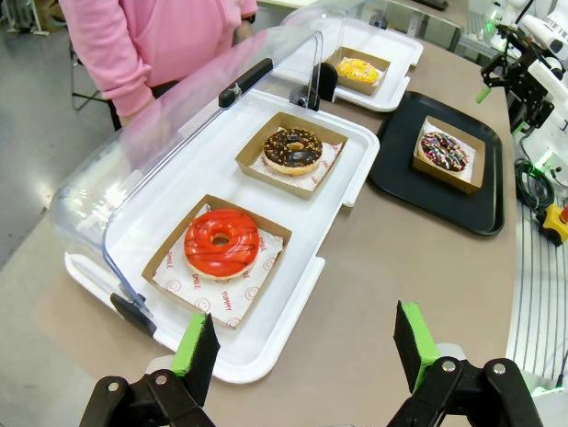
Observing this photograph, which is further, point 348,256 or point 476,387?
point 348,256

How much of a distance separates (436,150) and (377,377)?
0.407 m

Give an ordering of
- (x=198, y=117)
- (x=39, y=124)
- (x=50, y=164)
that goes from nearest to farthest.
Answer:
1. (x=198, y=117)
2. (x=50, y=164)
3. (x=39, y=124)

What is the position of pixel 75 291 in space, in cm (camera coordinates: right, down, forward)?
(-28.1, 10.1, 37.8)

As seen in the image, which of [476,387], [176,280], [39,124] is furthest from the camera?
[39,124]

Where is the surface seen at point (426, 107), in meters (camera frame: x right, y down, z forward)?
(0.319, -0.242, 0.674)

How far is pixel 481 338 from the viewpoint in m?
0.369

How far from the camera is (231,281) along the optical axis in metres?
0.396

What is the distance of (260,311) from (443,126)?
519mm

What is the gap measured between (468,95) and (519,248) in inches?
16.42

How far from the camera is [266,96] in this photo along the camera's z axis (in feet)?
1.990

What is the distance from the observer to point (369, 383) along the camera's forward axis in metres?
0.335

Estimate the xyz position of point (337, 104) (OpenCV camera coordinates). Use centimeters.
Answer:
(10.8, -22.3, 64.6)

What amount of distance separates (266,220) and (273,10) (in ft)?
3.265

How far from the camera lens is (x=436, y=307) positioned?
1.296 ft

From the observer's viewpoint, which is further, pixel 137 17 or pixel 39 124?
pixel 39 124

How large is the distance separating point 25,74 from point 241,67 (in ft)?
10.628

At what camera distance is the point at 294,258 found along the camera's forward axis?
0.424m

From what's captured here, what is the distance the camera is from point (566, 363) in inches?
17.54

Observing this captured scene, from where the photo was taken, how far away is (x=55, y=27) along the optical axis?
260.7 centimetres

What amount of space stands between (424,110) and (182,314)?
625mm

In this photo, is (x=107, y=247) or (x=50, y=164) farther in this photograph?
(x=50, y=164)

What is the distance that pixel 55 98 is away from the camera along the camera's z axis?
1.943m
